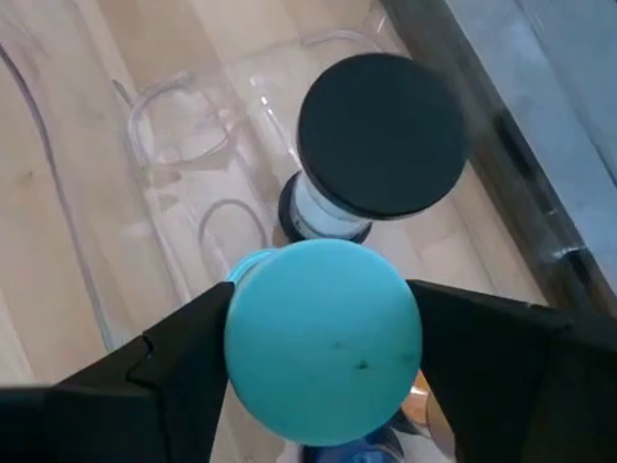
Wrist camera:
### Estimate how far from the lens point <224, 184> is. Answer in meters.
0.209 m.

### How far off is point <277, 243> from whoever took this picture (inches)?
8.2 in.

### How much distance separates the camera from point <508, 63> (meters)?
0.231 m.

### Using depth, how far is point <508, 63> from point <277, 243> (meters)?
0.159 m.

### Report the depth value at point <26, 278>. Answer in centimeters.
18.9 cm.

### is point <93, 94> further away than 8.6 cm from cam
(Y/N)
Y.

